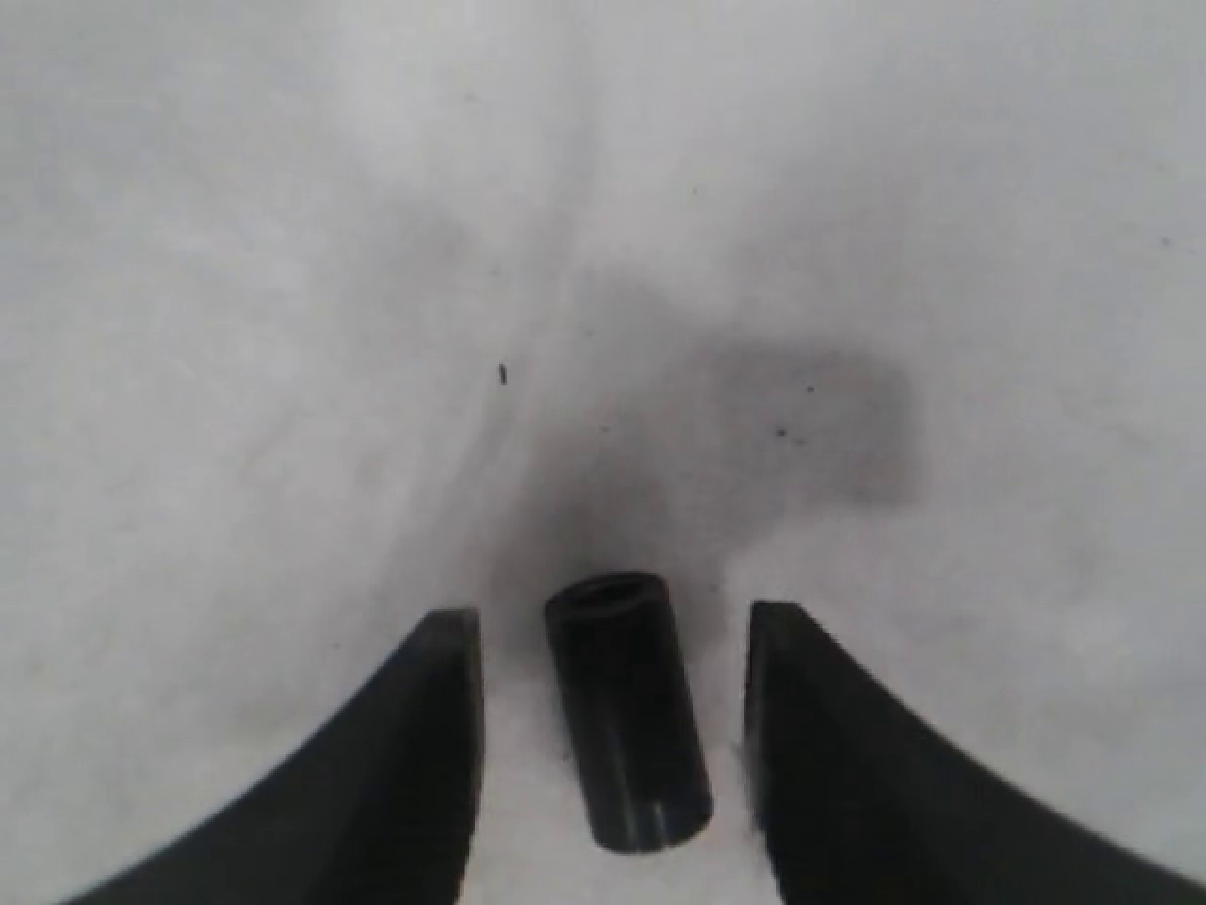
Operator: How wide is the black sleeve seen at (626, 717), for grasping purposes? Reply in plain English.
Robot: The black sleeve seen at (626, 717) has a width of 1.7 cm.
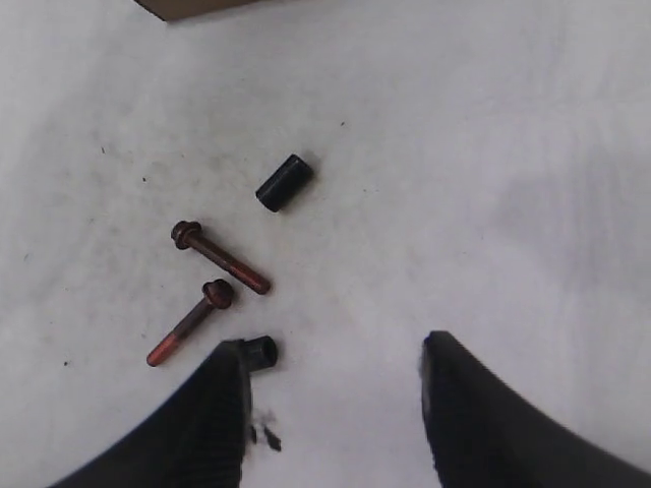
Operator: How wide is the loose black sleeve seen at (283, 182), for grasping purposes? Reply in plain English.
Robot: The loose black sleeve seen at (283, 182) has a width of 1.8 cm.
